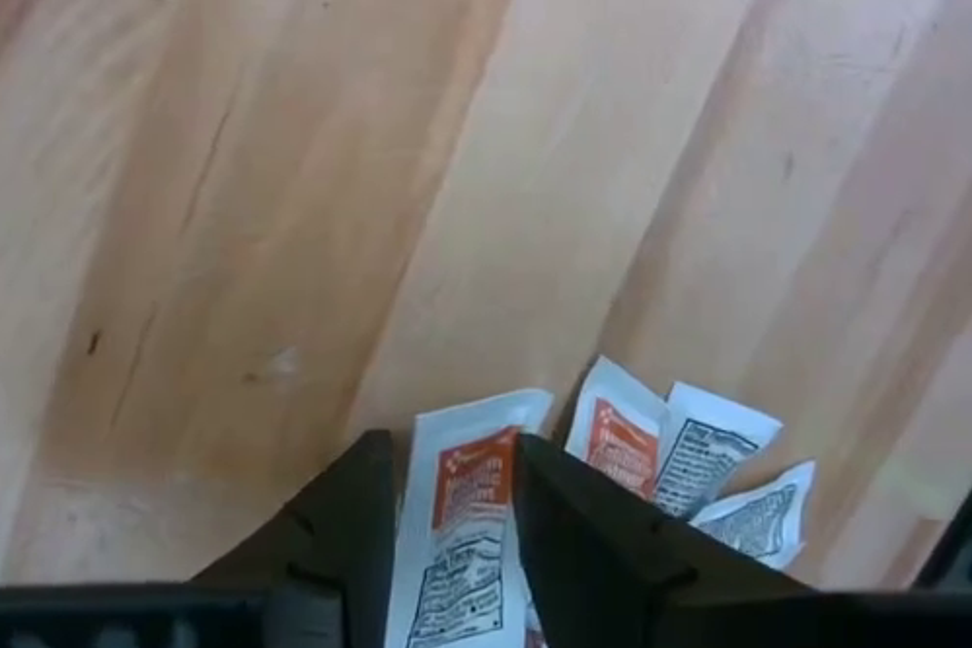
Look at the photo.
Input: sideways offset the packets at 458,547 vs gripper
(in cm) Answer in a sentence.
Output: The lateral move that lines the hand up with the packets at 458,547 is 0.1 cm to the right.
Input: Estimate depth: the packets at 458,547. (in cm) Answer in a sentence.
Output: In camera coordinates, the packets at 458,547 has a depth of 12.1 cm.
